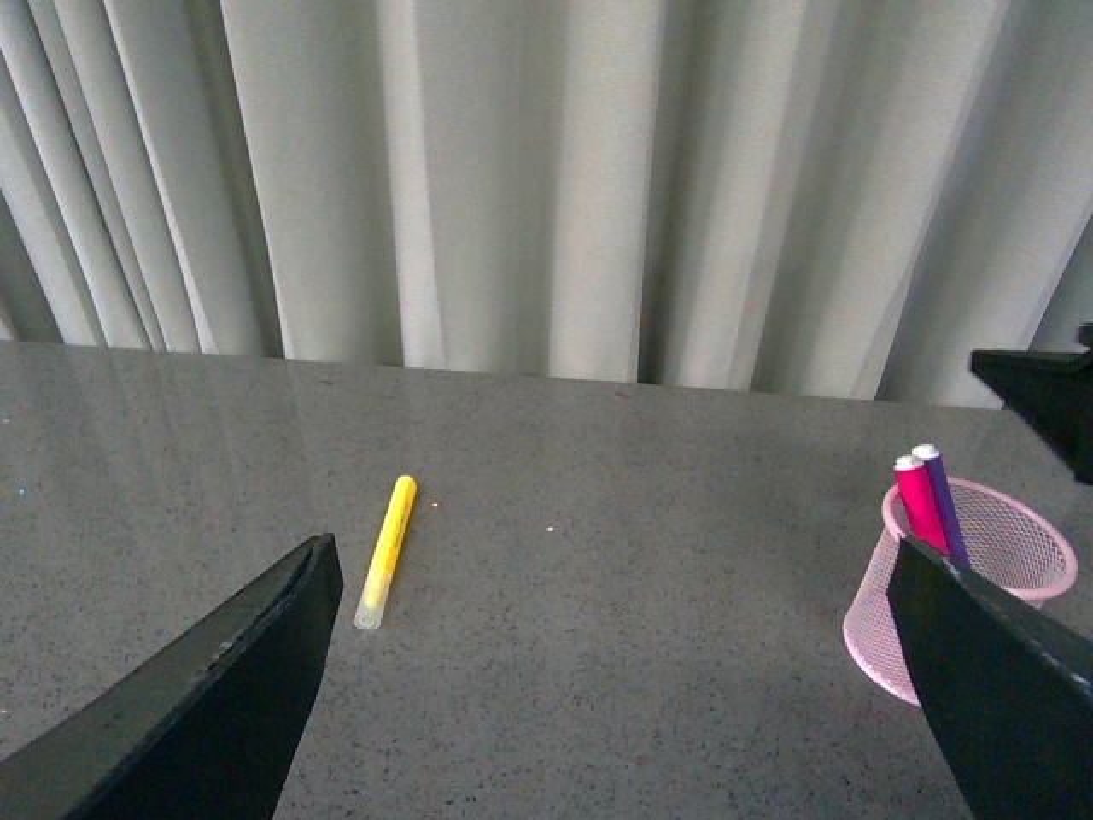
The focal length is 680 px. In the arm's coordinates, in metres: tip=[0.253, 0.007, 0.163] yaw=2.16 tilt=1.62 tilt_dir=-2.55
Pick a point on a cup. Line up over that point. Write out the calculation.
Cup: pixel (1025, 547)
Going straight down, the gripper lands: below the picture
Gap right in the picture ≈ 0.250 m
Gap up in the picture ≈ 0.207 m
Picture right, in the arm's axes = (cos(yaw), sin(yaw)) = (cos(2.16), sin(2.16)) = (-0.556, 0.831)
Picture up, in the arm's axes = (-sin(yaw), cos(yaw)) = (-0.831, -0.556)
Move = gap right × picture right + gap up × picture up = 0.250 × (-0.556, 0.831) + 0.207 × (-0.831, -0.556) = (-0.311, 0.093) m
Target = tip + move = (0.253, 0.007) + (-0.311, 0.093) = (-0.058, 0.100) m
Distance to move = √((-0.311)² + 0.093²) = 0.325 m
Lined up already (within 0.02 m)? 0.325 ≥ 0.02, so no
